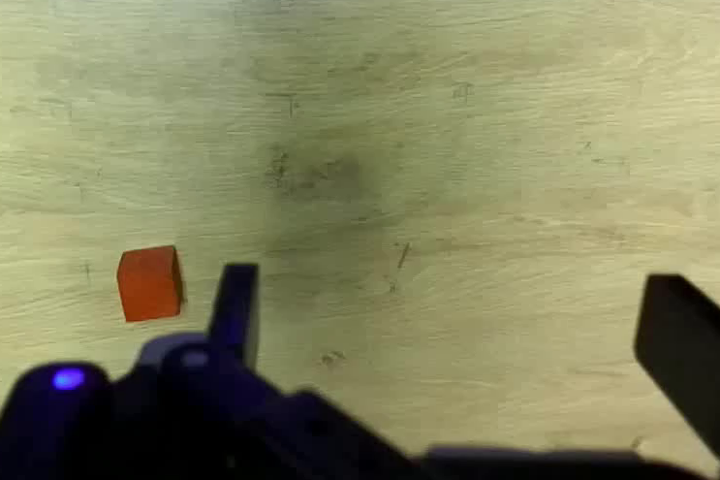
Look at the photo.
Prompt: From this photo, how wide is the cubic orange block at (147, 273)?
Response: Approximately 4.4 cm.

